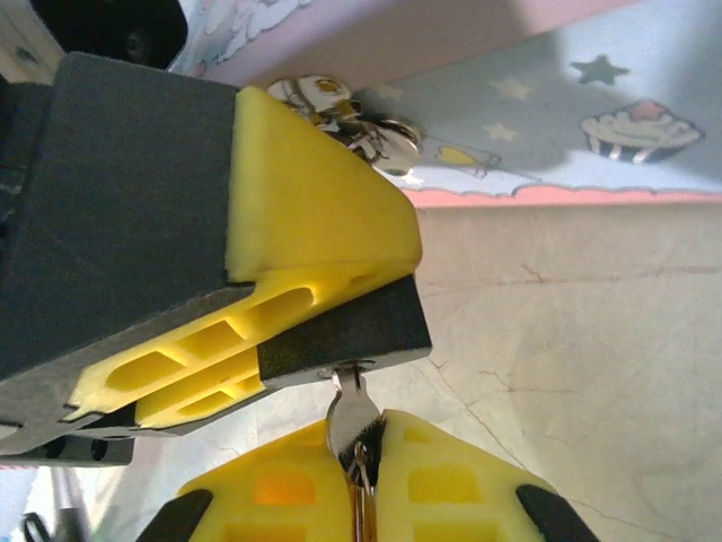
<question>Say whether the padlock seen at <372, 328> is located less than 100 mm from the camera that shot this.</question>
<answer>yes</answer>
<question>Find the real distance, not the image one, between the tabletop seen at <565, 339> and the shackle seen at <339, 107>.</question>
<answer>About 76 mm, straight-line.</answer>
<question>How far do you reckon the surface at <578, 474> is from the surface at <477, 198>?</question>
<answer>approx 74 mm</answer>
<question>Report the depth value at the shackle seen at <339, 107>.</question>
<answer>I'd estimate 92 mm.</answer>
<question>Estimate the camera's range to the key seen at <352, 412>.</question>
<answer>Around 81 mm.</answer>
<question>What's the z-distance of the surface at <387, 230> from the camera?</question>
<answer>About 80 mm.</answer>
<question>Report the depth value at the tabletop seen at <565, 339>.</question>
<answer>Around 107 mm.</answer>
